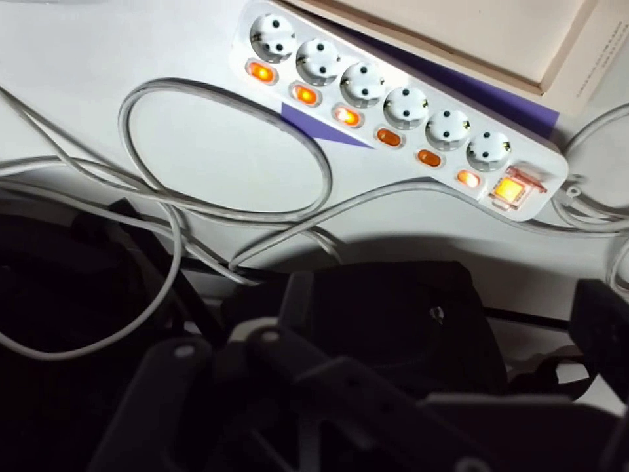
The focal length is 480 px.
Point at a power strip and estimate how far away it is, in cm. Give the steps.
Location: (331, 77)
Edges: (236, 30), (551, 197)
Size in pixels = sqrt((551 - 236)^2 + (197 - 30)^2) = 357 px
Real size: about 31.3 cm
Depth = focal length * real size / size in pixels = 480 * 31.3 / 357 = 42.1 cm
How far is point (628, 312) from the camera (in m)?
0.132
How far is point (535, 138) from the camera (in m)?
0.427
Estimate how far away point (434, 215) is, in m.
0.514
